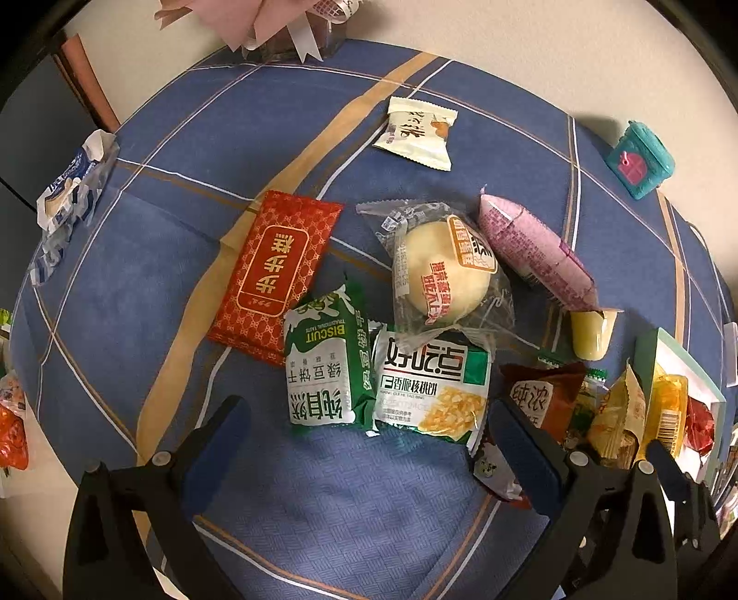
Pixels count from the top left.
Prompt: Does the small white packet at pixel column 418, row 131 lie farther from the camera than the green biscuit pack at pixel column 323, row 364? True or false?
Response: True.

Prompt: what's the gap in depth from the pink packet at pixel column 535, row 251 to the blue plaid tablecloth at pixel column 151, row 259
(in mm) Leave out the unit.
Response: 39

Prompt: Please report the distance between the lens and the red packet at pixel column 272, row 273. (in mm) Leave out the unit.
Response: 164

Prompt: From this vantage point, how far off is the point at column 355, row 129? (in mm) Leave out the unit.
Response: 213

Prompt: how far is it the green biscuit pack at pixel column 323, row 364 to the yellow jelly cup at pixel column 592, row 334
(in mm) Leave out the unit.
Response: 172

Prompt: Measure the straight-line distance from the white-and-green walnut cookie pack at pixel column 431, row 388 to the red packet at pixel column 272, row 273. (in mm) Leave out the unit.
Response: 113

